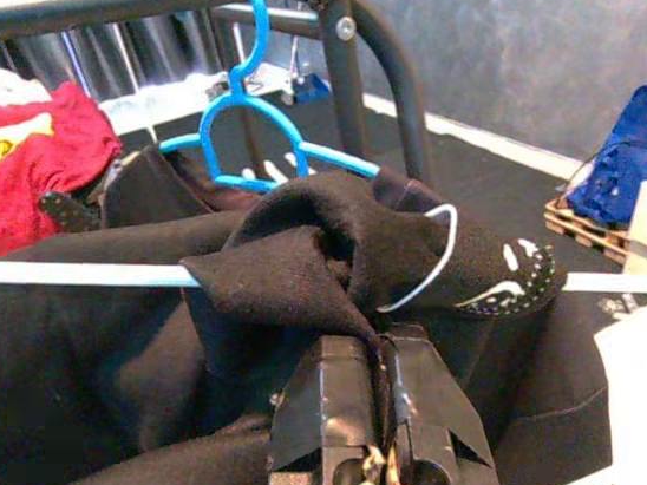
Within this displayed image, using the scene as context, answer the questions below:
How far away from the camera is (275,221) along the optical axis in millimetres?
103

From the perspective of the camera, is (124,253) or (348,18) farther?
(348,18)

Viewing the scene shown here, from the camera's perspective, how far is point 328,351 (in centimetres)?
8.2

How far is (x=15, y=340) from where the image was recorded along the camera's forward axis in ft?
0.463

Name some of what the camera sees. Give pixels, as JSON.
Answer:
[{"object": "darker blue hanger", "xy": [244, 103]}]

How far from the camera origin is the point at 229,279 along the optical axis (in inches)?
3.73

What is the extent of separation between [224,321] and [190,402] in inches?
1.29

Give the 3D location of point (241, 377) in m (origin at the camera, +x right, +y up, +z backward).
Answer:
(-0.020, -0.032, -0.113)

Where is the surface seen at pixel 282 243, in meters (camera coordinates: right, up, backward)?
(-0.008, 0.000, -0.097)

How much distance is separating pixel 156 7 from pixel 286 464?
0.250 m

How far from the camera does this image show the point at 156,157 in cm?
31.5

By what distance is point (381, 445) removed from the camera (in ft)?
0.232

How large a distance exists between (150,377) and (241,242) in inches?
2.01

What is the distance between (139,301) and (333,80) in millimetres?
223

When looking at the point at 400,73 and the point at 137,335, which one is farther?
the point at 400,73

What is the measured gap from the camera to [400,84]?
33.9 centimetres

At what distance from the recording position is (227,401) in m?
0.122

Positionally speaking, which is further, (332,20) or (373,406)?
(332,20)
